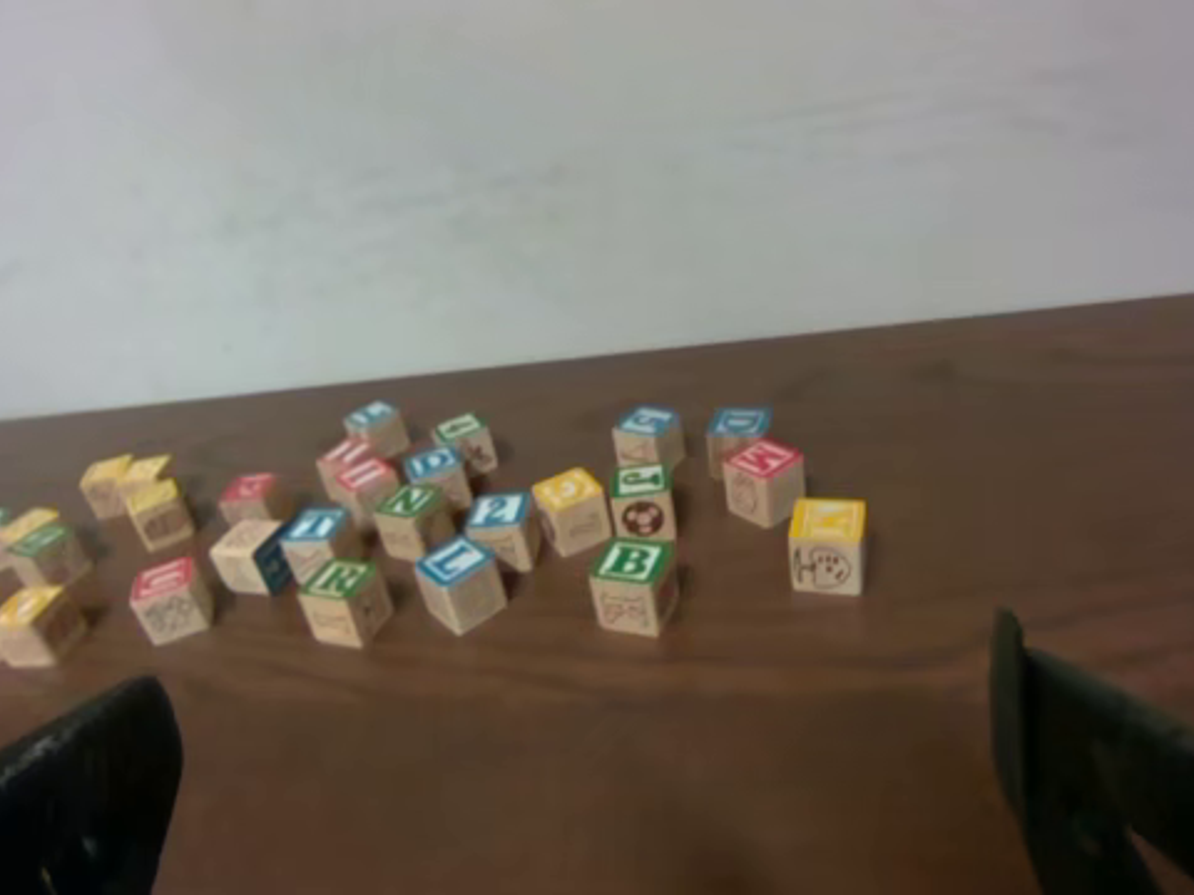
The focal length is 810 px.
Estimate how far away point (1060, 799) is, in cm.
8.3
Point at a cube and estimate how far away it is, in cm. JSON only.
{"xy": [633, 570], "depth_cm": 35.4}
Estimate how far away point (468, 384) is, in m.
0.643
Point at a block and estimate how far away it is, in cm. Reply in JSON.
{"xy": [827, 520], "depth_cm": 35.7}
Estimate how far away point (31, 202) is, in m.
0.667
